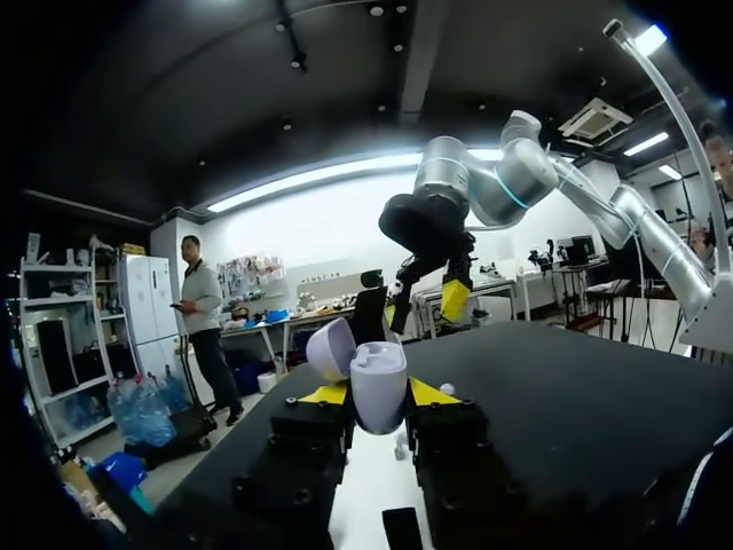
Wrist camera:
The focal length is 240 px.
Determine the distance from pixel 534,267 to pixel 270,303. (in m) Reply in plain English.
My estimate is 3.65 meters.
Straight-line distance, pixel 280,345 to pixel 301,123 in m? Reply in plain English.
approx 2.96 meters
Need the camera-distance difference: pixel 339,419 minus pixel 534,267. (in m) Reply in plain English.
Looks like -2.77 meters.
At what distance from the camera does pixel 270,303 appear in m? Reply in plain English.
It's 3.06 meters away.
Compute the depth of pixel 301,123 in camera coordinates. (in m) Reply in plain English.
Roughly 2.54 meters.
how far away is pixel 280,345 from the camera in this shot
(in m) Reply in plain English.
It's roughly 2.84 meters from the lens.
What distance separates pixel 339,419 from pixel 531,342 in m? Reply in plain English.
Looks like 0.52 meters.
